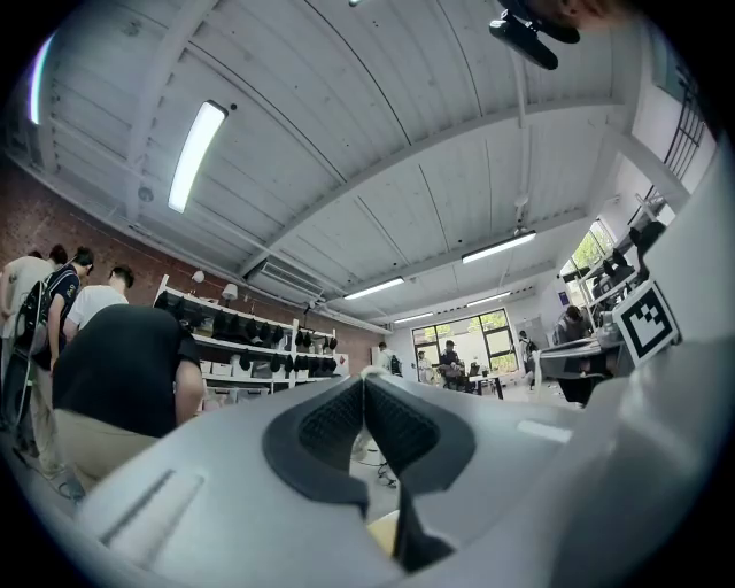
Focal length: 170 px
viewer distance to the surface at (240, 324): 2.1 meters
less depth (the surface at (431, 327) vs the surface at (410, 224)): the surface at (410, 224)
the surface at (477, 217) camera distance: 2.1 meters
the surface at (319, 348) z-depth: 3.2 meters
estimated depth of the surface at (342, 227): 2.3 meters
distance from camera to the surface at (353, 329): 5.2 meters
